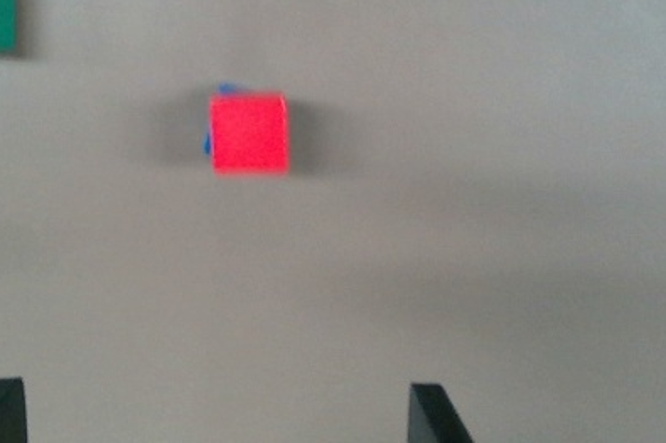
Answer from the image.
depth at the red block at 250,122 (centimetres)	42.9
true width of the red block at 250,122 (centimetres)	5.0
